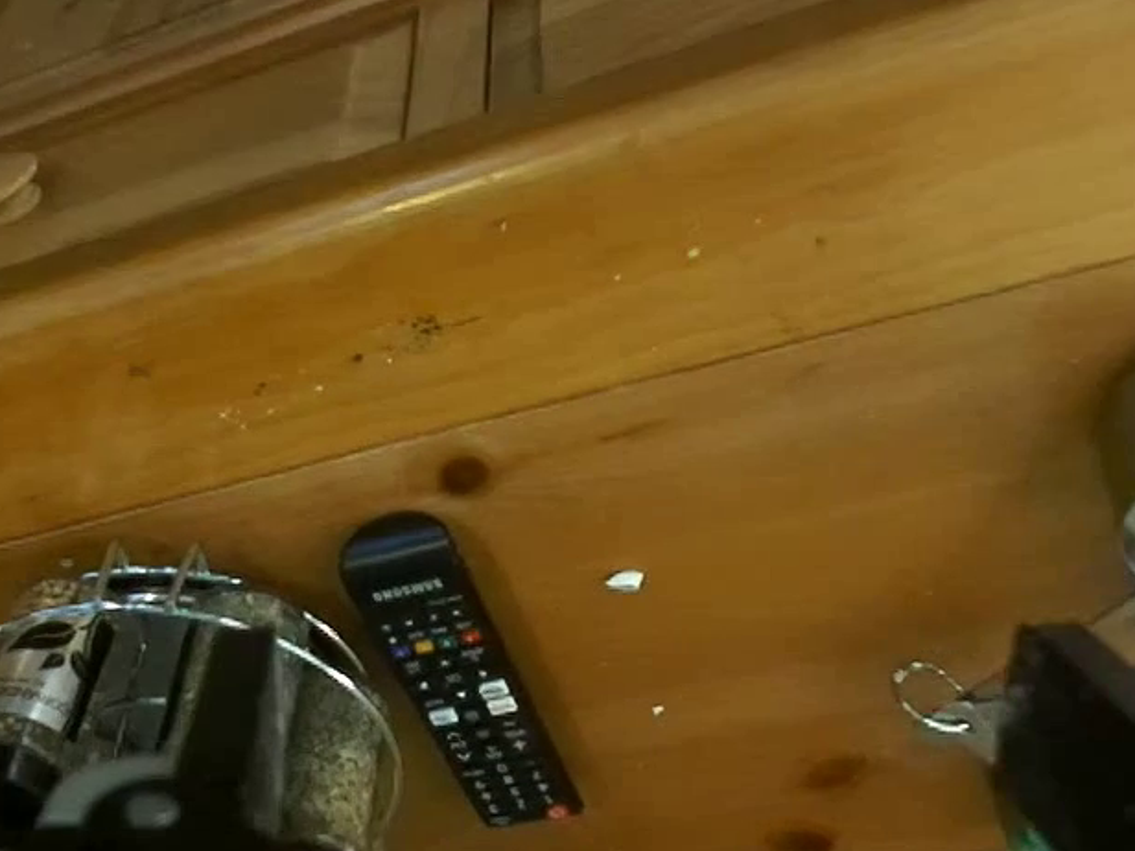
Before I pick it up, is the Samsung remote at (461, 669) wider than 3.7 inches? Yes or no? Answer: no
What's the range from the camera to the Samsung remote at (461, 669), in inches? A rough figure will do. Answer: 19 inches
